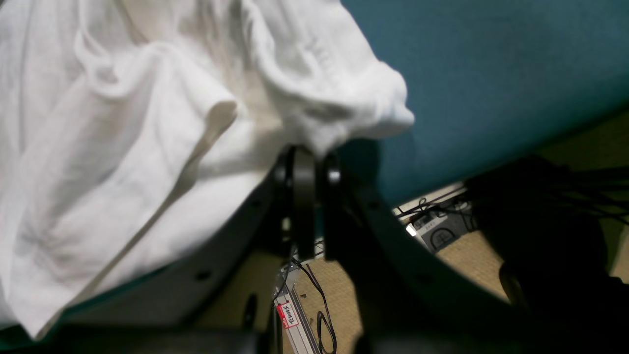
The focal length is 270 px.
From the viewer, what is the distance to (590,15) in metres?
0.140

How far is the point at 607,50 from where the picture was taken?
138mm

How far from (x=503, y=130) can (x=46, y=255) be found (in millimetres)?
255

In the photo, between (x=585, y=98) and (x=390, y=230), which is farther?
(x=585, y=98)

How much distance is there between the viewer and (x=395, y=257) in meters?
0.062

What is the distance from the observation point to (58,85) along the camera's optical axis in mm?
153

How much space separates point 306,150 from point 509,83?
12.3 centimetres

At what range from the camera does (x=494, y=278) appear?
0.784m

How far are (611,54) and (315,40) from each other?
6.20 inches

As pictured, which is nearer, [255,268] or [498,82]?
[255,268]

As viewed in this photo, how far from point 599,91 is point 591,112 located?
0.040 feet

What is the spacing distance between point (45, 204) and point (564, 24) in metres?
0.295

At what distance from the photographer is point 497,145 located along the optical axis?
14.4cm

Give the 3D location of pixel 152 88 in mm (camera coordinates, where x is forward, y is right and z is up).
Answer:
(147, -89, 49)

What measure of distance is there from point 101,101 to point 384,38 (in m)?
0.161

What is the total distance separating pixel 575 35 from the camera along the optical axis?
141mm

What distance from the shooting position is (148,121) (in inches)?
5.77

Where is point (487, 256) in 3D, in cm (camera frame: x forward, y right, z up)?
(78.8, 50.6, -23.2)

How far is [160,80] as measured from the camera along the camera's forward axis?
5.78 inches

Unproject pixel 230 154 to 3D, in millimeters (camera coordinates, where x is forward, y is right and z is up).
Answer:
(139, -44, 12)

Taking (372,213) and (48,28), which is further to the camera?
(48,28)
